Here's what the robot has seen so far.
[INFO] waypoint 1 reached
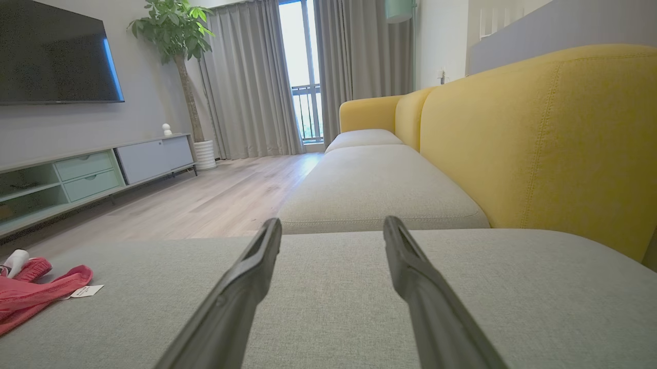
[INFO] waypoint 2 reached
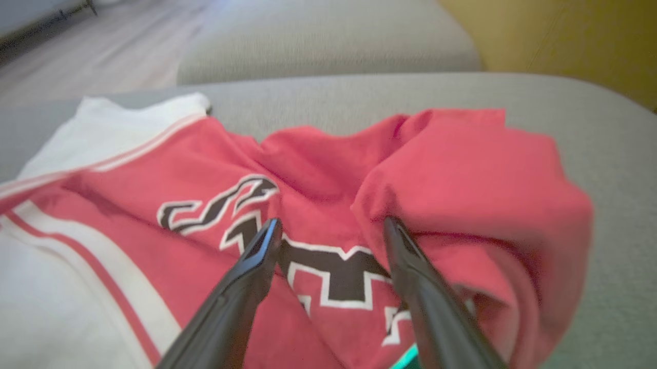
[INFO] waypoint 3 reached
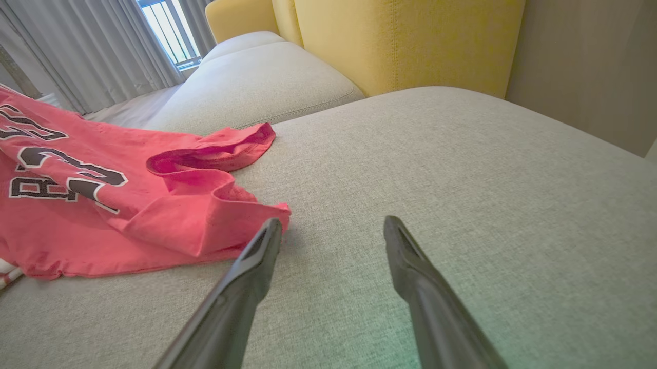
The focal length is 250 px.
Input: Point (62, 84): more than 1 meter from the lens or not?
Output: yes
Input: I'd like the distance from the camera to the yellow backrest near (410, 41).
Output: 0.46 meters
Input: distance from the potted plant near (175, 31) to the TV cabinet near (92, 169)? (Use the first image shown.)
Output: 1.78 meters
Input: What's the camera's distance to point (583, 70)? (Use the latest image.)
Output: 0.43 meters
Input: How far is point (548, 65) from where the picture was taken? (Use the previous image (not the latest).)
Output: 0.37 meters
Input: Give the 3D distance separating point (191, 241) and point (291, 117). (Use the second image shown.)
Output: 0.14 meters
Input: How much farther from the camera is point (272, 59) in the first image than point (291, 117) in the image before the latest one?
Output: 3.18 meters
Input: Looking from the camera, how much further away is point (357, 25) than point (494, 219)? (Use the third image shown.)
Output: 0.39 meters
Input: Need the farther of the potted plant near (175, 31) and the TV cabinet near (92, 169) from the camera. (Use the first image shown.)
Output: the potted plant
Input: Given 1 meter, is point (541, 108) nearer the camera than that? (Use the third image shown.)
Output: yes
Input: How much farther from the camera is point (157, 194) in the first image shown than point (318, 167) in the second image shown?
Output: 2.17 meters
